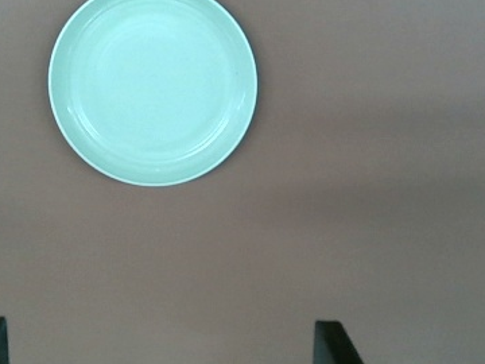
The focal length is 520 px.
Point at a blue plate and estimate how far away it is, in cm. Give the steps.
Position in the image: (152, 82)
Edge pixels: (49, 82), (256, 82)
Size in the image = 256 − 49 = 207 px
Real size ≈ 19.8 cm
Depth = focal length × real size ÷ size in the image = 520 × 19.8 ÷ 207 = 49.7 cm
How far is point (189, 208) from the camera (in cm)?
55.3
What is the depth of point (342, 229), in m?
0.560
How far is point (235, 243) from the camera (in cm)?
56.3
